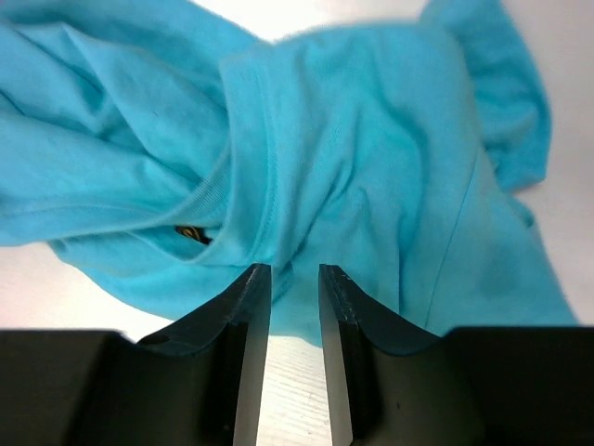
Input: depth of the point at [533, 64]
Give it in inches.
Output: roughly 6.6 in
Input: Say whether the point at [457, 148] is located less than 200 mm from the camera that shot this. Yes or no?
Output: yes
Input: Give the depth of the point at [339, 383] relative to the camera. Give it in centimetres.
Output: roughly 8.3 cm
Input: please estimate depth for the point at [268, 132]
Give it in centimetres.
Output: roughly 15.8 cm
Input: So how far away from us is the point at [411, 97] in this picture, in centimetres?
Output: roughly 15.6 cm
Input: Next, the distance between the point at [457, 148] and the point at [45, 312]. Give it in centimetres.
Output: roughly 25.8 cm
